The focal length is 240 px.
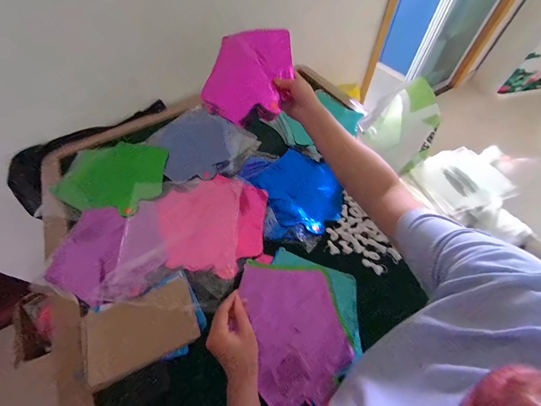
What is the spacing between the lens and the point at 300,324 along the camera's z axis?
0.46 metres

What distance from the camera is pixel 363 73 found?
152.7 centimetres

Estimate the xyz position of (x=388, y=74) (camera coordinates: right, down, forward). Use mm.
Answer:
(1117, -1211, 2276)

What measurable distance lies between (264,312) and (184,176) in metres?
0.38

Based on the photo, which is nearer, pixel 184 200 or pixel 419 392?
pixel 419 392

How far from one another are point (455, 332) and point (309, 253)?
0.31 m

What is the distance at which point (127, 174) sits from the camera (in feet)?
2.12

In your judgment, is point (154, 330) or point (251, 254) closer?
point (154, 330)

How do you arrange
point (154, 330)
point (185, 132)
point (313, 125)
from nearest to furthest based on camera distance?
point (154, 330)
point (313, 125)
point (185, 132)

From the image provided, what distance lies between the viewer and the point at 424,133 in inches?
21.57

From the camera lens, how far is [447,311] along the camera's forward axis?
0.779 ft

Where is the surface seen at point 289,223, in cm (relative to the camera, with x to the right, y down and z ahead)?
(4.3, 4.7, 55.2)

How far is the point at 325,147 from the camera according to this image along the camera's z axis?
0.48m

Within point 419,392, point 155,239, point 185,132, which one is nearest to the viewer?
point 419,392

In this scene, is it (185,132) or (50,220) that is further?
(185,132)

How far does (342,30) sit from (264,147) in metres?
1.20

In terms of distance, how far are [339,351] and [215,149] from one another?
1.830 feet

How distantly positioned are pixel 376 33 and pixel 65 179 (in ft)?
5.30

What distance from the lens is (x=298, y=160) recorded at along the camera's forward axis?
67.7cm

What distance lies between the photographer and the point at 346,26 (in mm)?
1392

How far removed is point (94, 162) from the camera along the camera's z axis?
2.207ft

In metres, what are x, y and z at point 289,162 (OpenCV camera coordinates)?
(0.053, -0.113, 0.677)

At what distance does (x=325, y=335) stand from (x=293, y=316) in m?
0.07
